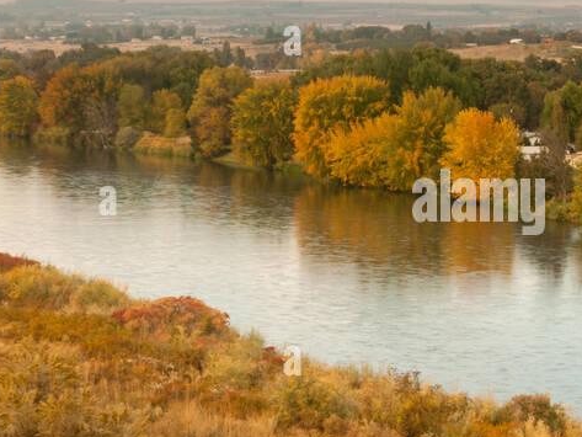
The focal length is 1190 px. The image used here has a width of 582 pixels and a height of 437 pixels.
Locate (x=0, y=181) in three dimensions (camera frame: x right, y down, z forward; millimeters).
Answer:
(-16533, -2080, 72347)

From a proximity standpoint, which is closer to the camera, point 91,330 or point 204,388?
point 204,388

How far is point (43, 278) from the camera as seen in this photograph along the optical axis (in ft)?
112

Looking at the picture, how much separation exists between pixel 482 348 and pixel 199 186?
4373 cm

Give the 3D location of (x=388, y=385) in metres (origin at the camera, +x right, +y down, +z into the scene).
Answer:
(1.98, 3.44, 24.32)

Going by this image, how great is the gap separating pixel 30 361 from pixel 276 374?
15.2 m

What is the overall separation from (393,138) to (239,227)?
21.3m

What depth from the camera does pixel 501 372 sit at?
31247 millimetres

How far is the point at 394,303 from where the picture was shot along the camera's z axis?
4065 cm

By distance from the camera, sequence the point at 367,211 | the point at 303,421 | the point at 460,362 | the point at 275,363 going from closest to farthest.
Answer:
the point at 303,421
the point at 275,363
the point at 460,362
the point at 367,211

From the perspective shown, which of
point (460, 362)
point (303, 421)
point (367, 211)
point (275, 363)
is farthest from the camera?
point (367, 211)

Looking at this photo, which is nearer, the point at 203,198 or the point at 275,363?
the point at 275,363

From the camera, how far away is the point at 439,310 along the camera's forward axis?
39.5 meters

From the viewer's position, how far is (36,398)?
8.79 metres

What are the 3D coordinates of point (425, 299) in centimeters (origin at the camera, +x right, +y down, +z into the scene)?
(466, 283, 4130)

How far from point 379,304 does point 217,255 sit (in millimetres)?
10972

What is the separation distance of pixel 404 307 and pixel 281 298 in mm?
4185

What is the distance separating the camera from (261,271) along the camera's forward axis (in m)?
46.1

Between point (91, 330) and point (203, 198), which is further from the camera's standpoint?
point (203, 198)

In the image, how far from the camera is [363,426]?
810 inches

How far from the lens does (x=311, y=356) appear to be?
31.6 metres

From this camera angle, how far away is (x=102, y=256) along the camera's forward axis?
47978mm

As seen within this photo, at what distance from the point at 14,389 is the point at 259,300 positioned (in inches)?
1245
